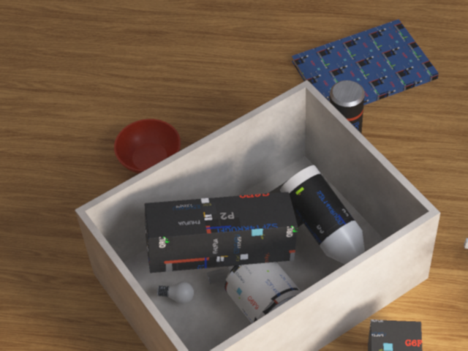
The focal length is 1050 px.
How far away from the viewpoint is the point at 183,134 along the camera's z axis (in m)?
1.74

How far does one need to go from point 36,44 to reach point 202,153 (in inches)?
20.33

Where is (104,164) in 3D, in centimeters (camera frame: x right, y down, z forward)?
(-21.2, -1.9, 171.1)

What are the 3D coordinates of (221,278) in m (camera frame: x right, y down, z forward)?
(-0.018, 0.153, 1.552)

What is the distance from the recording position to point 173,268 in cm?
146.1

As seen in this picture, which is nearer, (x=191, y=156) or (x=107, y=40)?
(x=191, y=156)

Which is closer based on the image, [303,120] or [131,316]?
[131,316]

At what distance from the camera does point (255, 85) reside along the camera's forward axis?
1.80m

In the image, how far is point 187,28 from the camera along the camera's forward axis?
6.195 feet

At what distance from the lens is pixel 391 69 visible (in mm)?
1785

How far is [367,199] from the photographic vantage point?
5.165 ft

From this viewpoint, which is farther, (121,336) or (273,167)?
(273,167)

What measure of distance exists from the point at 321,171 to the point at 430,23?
15.36 inches

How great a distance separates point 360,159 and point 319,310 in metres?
0.25

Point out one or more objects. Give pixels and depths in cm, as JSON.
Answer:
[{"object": "bowl", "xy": [146, 144], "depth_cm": 172.7}, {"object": "box", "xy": [220, 232], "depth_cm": 142.4}]

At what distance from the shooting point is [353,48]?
1.82m

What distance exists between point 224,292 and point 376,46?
1.792 feet

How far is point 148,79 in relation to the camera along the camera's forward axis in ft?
5.97
